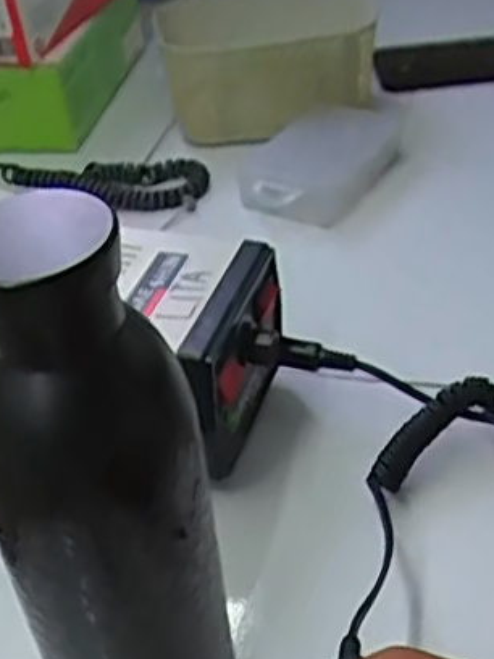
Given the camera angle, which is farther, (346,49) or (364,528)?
(346,49)

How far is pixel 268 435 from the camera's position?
0.473 m

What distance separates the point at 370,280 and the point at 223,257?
76.4 cm

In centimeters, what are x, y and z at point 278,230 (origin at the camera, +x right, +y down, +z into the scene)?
(2.2, -7.0, 65.1)

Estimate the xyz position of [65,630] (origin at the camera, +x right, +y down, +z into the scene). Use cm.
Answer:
(-6.1, 10.2, 30.2)

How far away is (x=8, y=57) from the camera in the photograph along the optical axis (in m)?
0.704

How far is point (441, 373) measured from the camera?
139.5cm

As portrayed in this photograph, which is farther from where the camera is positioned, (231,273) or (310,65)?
(310,65)

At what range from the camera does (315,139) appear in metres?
0.619

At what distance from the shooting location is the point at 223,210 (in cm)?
66.1

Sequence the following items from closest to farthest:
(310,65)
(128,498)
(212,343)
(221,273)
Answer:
(128,498) < (212,343) < (221,273) < (310,65)

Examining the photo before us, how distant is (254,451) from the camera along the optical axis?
467mm

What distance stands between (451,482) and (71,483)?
8.73 inches

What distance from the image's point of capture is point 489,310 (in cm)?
127.8

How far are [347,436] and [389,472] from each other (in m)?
0.046

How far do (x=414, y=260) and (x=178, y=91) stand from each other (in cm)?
51.5

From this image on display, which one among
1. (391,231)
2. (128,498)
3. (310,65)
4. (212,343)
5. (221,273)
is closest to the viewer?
(128,498)

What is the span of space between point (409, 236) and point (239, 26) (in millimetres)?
370

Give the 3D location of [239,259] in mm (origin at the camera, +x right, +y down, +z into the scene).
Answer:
(-4, -34, 445)

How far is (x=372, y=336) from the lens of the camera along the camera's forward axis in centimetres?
132.5

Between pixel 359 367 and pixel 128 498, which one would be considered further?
pixel 359 367

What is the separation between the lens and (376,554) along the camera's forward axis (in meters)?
0.369

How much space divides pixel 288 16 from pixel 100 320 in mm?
594
